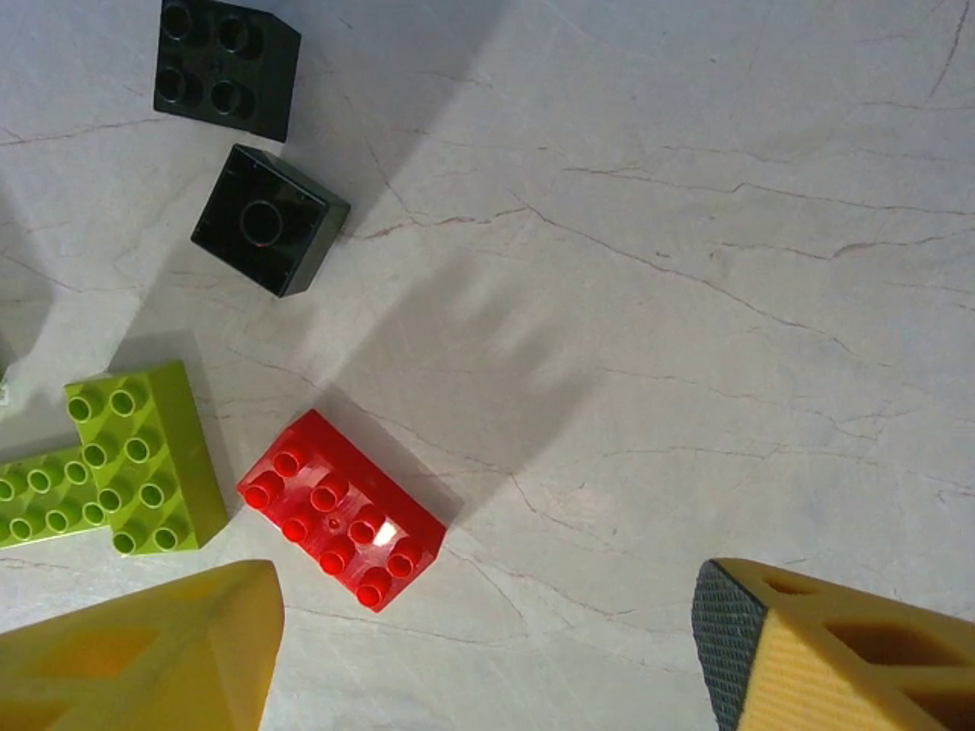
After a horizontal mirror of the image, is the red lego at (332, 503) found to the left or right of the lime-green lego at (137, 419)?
Left.
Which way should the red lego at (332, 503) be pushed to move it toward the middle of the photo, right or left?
Right.
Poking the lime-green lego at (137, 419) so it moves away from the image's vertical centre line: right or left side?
Right.
